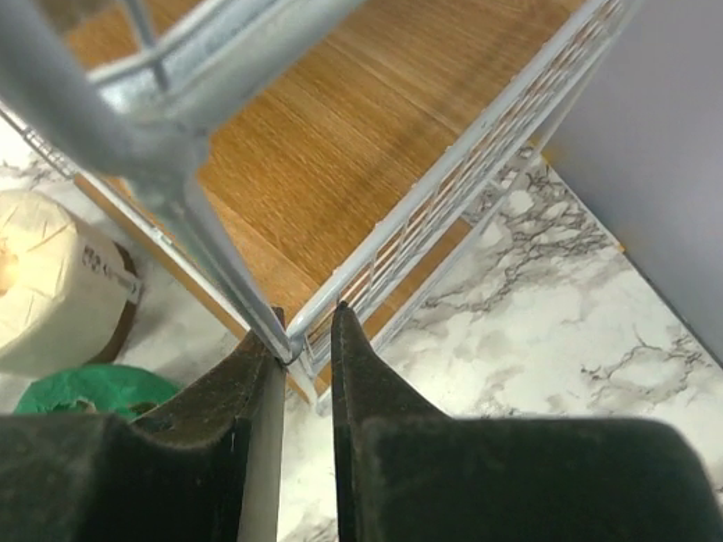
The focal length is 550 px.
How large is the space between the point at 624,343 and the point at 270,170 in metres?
0.338

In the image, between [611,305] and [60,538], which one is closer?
[60,538]

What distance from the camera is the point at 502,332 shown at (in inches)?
17.23

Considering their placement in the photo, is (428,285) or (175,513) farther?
(428,285)

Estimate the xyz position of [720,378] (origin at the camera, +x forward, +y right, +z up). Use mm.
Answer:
(430, 274, -82)

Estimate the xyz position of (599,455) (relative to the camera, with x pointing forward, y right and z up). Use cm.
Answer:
(3.3, 1.4, -1.1)

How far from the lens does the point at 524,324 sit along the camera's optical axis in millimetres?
440

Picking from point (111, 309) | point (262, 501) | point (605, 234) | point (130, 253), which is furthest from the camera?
point (605, 234)

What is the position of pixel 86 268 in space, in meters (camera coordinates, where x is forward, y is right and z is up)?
(0.344, -0.178, 0.001)

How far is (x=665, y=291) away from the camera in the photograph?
0.454 m

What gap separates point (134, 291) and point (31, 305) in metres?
0.108

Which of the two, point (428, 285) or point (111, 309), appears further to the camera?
point (428, 285)

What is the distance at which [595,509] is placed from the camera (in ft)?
0.104

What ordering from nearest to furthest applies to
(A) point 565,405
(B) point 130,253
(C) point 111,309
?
1. (C) point 111,309
2. (A) point 565,405
3. (B) point 130,253

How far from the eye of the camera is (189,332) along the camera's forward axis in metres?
0.431

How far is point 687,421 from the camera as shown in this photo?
42.1 cm

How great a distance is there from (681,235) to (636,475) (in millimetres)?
463

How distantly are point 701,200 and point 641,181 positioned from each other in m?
0.048

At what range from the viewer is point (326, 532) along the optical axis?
0.392 meters

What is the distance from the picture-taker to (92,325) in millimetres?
368

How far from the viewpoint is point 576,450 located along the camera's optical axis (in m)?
0.034

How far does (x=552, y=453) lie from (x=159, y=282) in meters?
0.447

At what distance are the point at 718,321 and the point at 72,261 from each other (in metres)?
0.468
